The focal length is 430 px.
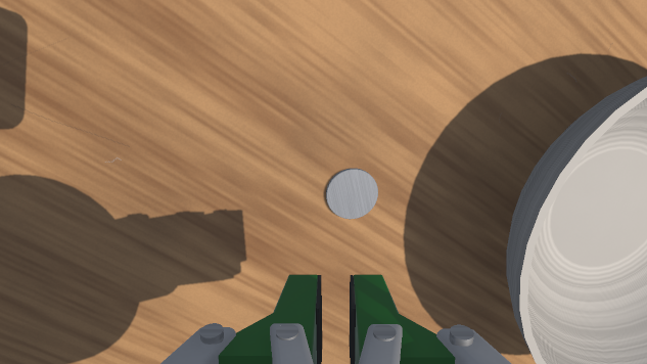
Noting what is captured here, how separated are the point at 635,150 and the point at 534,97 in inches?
2.15

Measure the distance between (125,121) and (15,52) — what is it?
0.04 metres

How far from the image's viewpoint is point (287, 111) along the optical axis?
16.5 cm

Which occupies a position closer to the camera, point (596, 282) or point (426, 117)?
point (426, 117)

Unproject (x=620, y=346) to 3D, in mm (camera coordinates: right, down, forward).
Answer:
(134, 74, 195)

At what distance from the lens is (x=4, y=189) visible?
0.16 meters

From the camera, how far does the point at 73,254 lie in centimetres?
16.9

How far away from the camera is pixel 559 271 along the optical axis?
20.1cm

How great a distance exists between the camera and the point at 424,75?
0.17 m

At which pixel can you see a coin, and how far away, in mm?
(352, 193), 177 mm

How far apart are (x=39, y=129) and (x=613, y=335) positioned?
0.25 metres

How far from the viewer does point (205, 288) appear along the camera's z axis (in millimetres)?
182

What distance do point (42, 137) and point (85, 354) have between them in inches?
3.67

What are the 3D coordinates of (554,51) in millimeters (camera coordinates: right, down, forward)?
(93, -53, 174)

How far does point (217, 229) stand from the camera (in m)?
0.17

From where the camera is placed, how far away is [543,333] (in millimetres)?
181

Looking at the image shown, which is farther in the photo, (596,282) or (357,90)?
(596,282)

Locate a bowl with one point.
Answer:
[588,239]

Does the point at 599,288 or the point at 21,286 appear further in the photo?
the point at 599,288
